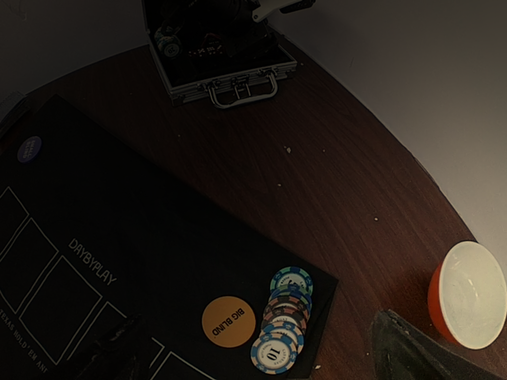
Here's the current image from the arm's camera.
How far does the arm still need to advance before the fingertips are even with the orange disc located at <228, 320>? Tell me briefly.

About 9.4 cm along the axis.

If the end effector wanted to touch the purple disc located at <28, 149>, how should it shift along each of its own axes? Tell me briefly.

33.3 cm left, 2.3 cm up and 22.5 cm forward.

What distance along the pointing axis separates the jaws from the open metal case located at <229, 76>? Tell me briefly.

Roughly 33.3 cm ahead of the tips.

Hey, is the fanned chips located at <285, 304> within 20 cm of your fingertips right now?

Yes.

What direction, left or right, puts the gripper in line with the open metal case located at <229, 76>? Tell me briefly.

Left for the open metal case located at <229, 76>.

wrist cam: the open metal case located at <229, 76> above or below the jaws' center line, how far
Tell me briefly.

A correction of 9.1 cm up.

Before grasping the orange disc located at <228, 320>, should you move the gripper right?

No.

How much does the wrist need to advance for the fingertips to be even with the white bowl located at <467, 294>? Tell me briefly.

The white bowl located at <467, 294>: 10.0 cm.

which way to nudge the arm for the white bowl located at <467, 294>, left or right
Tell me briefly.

Right, as far as I can tell.

